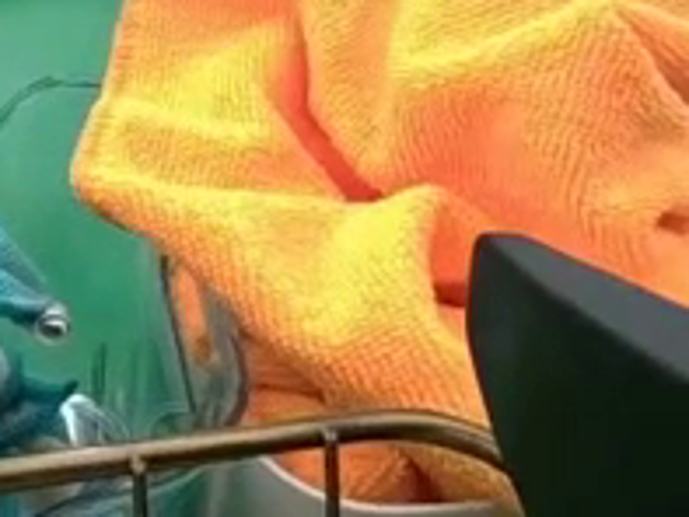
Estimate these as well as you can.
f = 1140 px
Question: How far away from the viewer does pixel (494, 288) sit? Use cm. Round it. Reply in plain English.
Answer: Pixel (494, 288) is at a depth of 11 centimeters.

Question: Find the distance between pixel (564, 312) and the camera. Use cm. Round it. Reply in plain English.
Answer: From the viewpoint of this photo, pixel (564, 312) is 9 centimeters away.

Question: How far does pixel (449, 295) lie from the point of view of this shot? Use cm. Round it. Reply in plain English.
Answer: The distance from the camera to pixel (449, 295) is 25 centimeters.

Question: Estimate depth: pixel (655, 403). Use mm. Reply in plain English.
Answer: The distance between the lens and pixel (655, 403) is 85 millimeters.

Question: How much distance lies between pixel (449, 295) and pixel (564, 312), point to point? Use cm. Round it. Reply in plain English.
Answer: The distance of pixel (449, 295) from pixel (564, 312) is about 16 centimeters.

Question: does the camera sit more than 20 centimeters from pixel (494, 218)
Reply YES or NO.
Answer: YES

